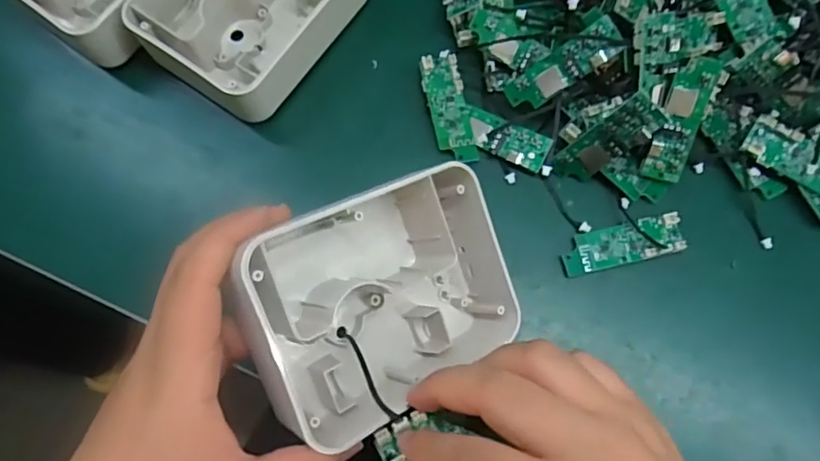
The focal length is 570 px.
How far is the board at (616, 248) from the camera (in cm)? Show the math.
Endpoints: (560, 259), (679, 229)
Real size: about 7.1 cm
Apparent size = sqrt((679 - 560)^2 + (259 - 229)^2) = 123 px
Depth = focal length * real size / apparent size = 570 * 7.1 / 123 = 32.9 cm
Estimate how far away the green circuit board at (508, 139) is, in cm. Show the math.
Endpoints: (465, 112), (551, 148)
Real size: about 5.6 cm
Apparent size = sqrt((551 - 465)^2 + (148 - 112)^2) = 93 px
Depth = focal length * real size / apparent size = 570 * 5.6 / 93 = 34.3 cm
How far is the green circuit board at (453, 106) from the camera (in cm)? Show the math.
Endpoints: (440, 52), (467, 162)
Real size: about 7.0 cm
Apparent size = sqrt((467 - 440)^2 + (162 - 52)^2) = 113 px
Depth = focal length * real size / apparent size = 570 * 7.0 / 113 = 35.3 cm
